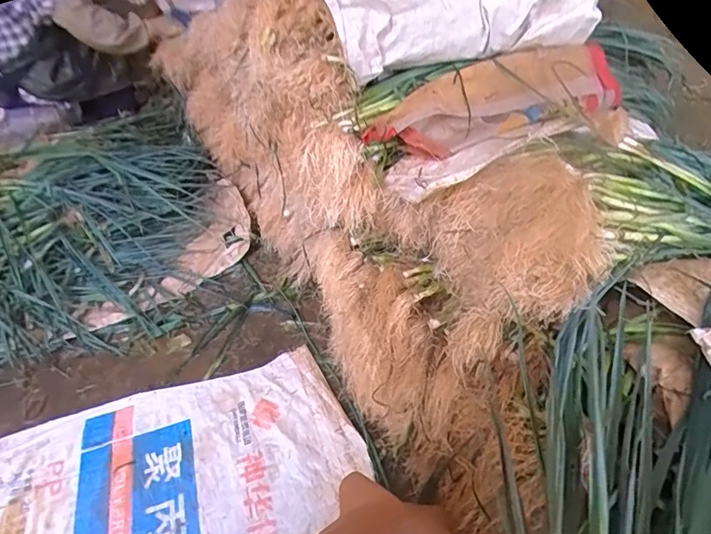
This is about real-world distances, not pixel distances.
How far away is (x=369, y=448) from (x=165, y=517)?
385 millimetres

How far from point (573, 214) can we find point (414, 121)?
0.32m

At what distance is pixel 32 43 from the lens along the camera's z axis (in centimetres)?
114.8

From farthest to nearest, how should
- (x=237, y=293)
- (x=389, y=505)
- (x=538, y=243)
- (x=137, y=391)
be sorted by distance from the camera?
(x=237, y=293) → (x=137, y=391) → (x=538, y=243) → (x=389, y=505)

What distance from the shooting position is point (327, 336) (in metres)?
1.13

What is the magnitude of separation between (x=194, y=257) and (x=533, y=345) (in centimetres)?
97.3

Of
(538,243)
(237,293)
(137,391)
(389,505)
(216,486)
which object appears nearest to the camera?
(389,505)

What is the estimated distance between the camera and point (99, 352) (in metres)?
1.12

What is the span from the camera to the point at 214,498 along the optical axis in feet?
2.85

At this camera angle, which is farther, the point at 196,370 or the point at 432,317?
the point at 196,370

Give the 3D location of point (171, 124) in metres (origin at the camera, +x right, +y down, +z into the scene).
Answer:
(-0.683, -0.528, 1.763)

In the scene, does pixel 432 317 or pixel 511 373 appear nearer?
pixel 511 373

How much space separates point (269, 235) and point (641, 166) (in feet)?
2.89

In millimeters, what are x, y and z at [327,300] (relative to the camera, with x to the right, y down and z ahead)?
(-57, 69, 986)

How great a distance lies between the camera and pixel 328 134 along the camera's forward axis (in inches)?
33.20

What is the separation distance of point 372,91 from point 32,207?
0.91 m

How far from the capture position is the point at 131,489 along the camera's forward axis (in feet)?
2.92

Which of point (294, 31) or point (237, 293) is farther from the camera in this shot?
point (237, 293)

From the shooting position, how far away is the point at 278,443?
37.13 inches

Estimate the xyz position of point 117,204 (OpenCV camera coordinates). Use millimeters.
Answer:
(-655, -174, 1308)

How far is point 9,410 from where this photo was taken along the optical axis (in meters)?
1.02

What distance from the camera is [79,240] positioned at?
125.1cm

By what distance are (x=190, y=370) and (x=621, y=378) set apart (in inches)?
34.83
